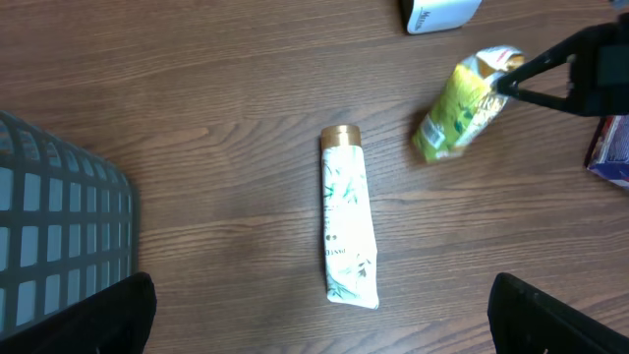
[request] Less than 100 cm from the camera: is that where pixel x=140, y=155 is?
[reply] yes
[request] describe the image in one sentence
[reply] Several packaged items, including a tube and a packet by a dark gripper, are on or above a brown wooden surface with a plastic basket at the left.
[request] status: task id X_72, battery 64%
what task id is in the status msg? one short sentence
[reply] The task id is X_72.
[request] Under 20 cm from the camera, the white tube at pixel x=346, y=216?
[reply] no
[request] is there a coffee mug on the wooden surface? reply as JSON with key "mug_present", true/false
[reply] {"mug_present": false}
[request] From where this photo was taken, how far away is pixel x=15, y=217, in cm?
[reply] 19.5
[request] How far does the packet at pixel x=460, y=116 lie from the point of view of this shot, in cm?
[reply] 31.7
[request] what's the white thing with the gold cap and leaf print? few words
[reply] a squeeze tube
